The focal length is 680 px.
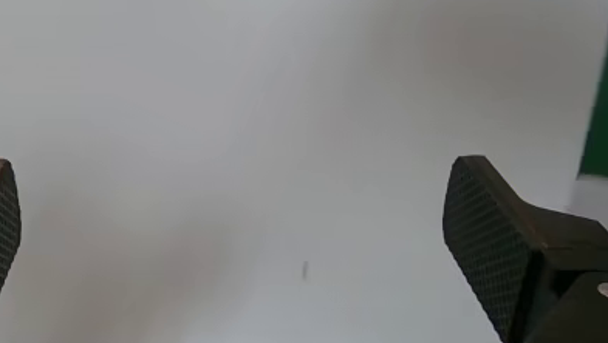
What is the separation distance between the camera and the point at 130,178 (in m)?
0.426

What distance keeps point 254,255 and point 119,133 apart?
0.389 ft

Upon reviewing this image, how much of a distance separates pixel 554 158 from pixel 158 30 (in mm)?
295

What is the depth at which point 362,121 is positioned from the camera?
18.88 inches

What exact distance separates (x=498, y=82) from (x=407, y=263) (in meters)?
0.151

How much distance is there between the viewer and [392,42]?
49.7cm

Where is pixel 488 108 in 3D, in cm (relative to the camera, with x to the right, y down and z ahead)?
(12.7, -4.5, 50.9)

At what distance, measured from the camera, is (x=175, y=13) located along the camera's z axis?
1.495 ft

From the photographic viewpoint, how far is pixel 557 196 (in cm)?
51.3

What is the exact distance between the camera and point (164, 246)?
16.75 inches

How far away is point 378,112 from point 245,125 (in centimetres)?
9.5

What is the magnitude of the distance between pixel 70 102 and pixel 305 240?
18.0 cm

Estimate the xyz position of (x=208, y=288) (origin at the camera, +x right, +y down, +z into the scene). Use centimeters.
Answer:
(-6.2, 7.4, 42.9)

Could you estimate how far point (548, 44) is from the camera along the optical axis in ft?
1.747

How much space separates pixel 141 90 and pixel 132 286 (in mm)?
129

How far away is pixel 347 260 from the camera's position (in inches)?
18.07

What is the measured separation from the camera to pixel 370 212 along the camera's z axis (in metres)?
0.469

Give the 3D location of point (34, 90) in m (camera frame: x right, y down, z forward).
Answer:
(-0.177, -0.053, 0.420)
